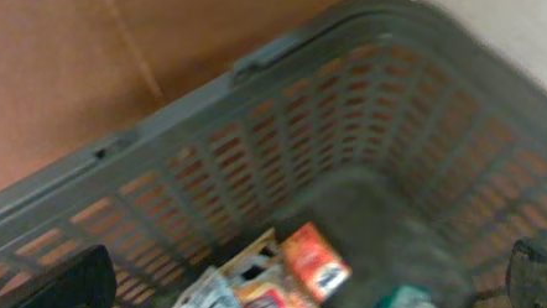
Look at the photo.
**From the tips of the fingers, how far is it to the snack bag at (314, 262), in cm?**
Estimated at 36.8 cm.

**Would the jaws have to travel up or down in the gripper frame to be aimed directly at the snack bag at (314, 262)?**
Go down.

